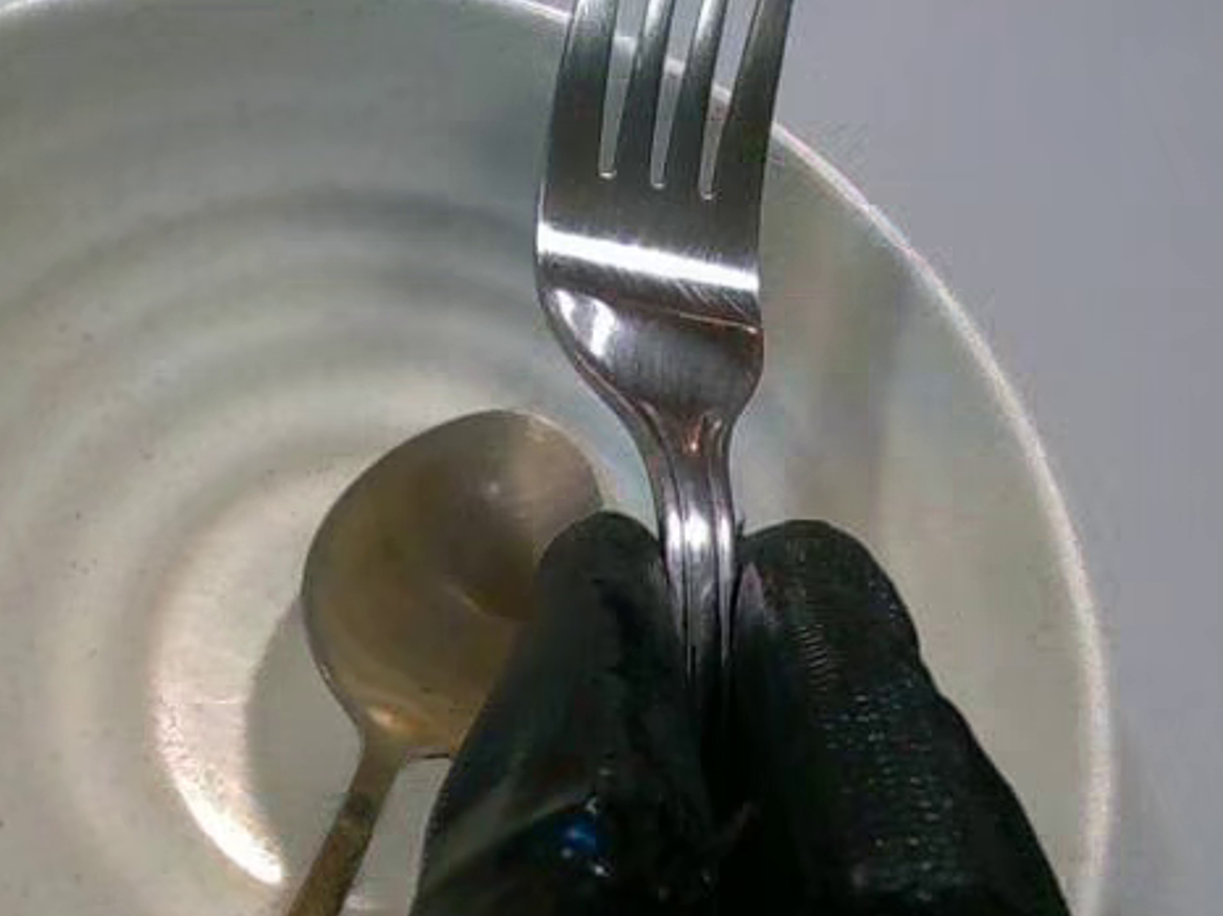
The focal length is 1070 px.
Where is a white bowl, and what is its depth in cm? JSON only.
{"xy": [148, 248], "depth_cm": 14.4}
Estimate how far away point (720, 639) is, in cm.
9.2
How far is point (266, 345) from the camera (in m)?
0.156
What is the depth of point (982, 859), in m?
0.061
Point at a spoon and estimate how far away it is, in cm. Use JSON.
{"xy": [426, 549], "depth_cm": 14.3}
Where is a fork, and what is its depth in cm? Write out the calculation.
Position in the image: (649, 276)
Endpoints: (544, 306), (763, 329)
Apparent size = √((763 - 544)² + (329 - 306)²) = 220 px
Real size ≈ 2.5 cm
Depth = focal length · real size / apparent size = 1070 · 2.5 / 220 = 12.2 cm
